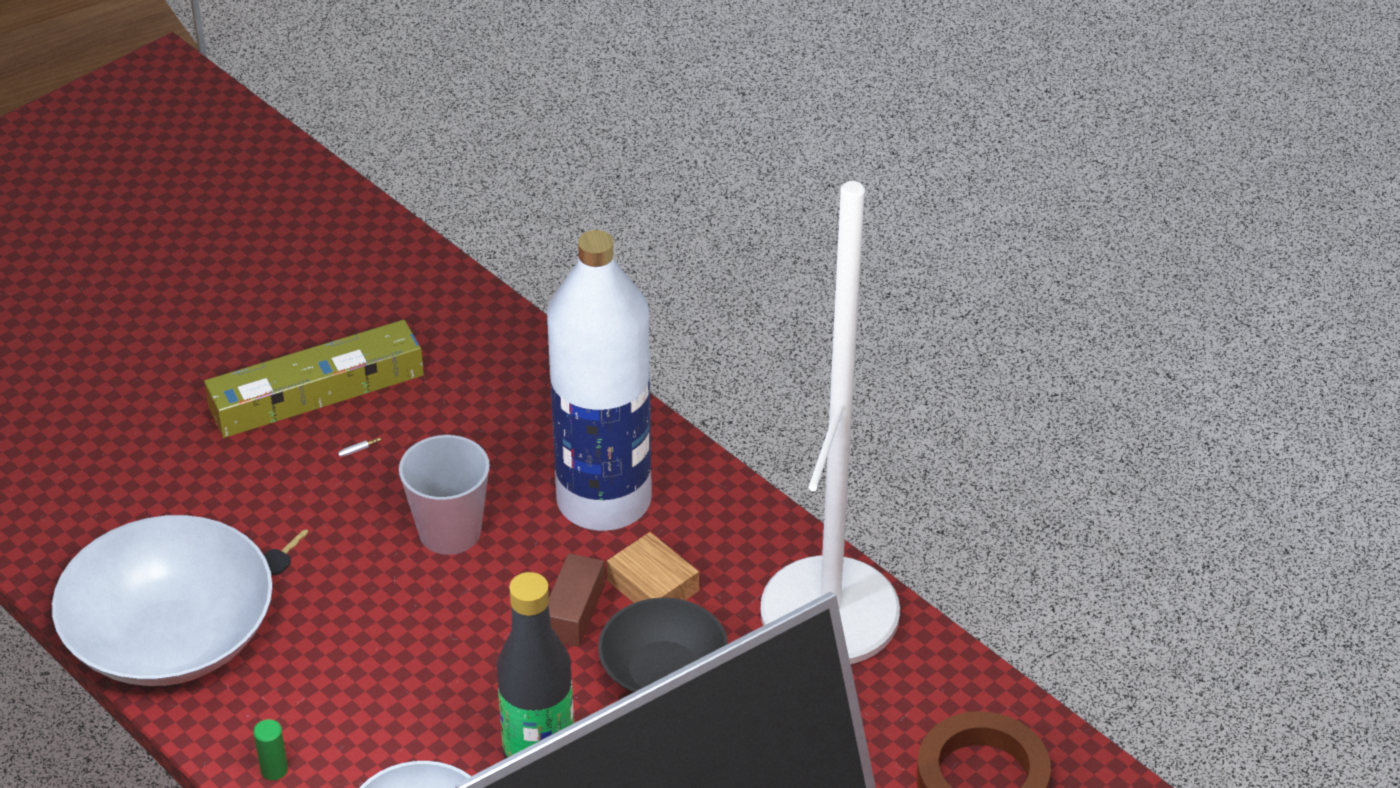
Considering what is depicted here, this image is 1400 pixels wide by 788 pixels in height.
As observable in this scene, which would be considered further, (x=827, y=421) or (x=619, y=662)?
(x=827, y=421)

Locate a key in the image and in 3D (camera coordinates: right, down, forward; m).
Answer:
(282, 557), at (-0.377, 0.148, 2.441)

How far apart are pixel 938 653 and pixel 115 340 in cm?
87.8

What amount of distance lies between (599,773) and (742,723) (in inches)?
5.10

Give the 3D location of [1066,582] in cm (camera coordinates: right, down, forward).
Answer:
(45.4, 23.3, 334.6)

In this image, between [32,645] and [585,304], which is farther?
[32,645]

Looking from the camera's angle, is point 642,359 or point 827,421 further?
point 827,421

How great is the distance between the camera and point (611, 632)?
2349 mm

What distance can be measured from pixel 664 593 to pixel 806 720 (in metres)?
0.27

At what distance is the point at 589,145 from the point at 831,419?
70.92 inches

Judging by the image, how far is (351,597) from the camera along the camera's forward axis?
2411mm

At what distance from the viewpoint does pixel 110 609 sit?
2385mm

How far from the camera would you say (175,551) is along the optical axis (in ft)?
7.92

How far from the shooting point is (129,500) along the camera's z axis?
2496 mm

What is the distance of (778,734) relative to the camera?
84.51 inches

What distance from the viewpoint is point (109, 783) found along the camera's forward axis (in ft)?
10.24

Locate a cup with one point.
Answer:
(446,491)

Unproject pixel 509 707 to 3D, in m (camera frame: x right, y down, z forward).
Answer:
(-0.154, 0.253, 2.180)

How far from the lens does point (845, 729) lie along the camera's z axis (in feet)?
7.16
